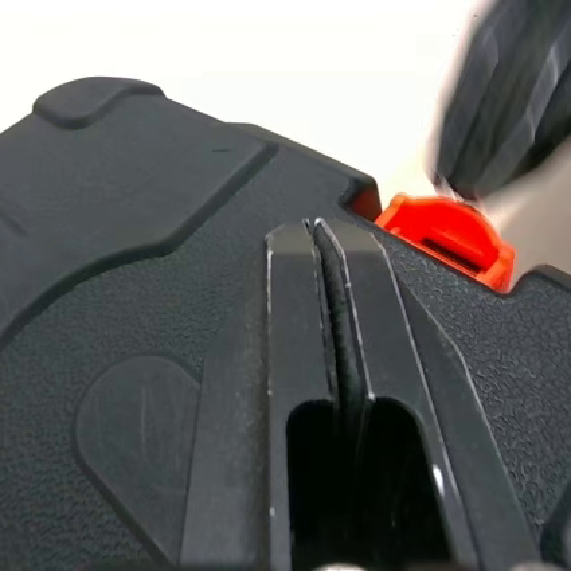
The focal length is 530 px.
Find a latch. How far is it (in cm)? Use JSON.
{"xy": [445, 235], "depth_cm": 12.5}
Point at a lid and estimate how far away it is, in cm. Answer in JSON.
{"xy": [126, 331], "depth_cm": 10.8}
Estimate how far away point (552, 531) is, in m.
0.082
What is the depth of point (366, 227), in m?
0.130
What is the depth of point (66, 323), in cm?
11.3
